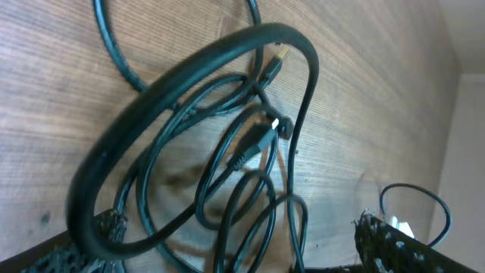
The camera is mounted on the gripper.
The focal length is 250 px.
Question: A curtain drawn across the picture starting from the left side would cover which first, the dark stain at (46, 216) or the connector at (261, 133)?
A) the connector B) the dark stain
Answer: B) the dark stain

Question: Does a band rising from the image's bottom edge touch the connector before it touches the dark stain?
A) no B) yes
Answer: A) no

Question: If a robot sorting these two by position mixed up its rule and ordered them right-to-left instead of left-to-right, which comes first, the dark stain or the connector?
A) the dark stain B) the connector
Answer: B) the connector

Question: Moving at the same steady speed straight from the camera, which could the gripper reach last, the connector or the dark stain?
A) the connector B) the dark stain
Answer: A) the connector

